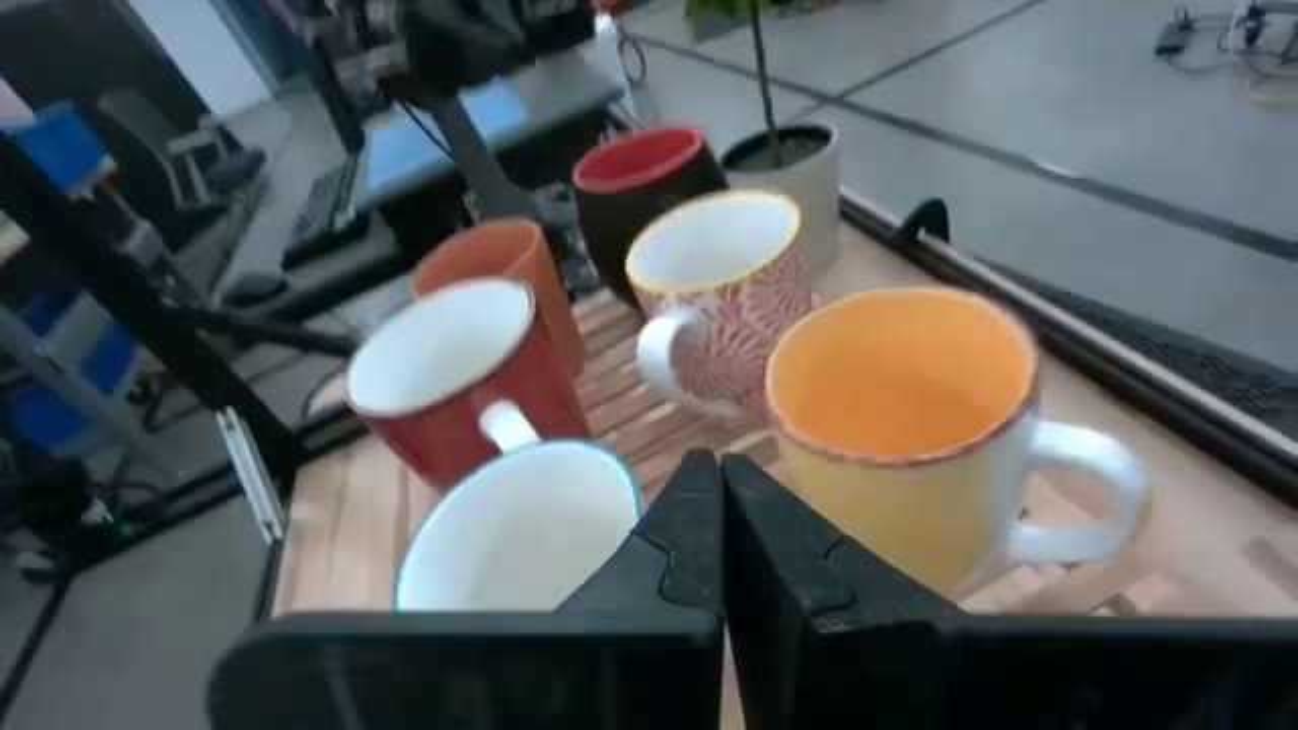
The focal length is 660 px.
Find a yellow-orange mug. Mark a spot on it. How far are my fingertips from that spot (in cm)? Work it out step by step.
Where the fingertips would meet: at (724, 480), depth ~ 10.9 cm
Yellow-orange mug: at (915, 424), depth ~ 26.6 cm
Ahead = object depth - fingertip depth = 26.6 - 10.9 = 15.7 cm
Right of the fingertips ~ 9.3 cm
Down from the fingertips ~ 0.4 cm
Distance = sqrt(ahead**2 + right**2 + down**2) = sqrt(15.7**2 + 9.3**2 + 0.4**2) = 18.3 cm
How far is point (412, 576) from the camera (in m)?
0.215
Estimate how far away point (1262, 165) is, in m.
2.044
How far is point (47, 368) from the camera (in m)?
2.555
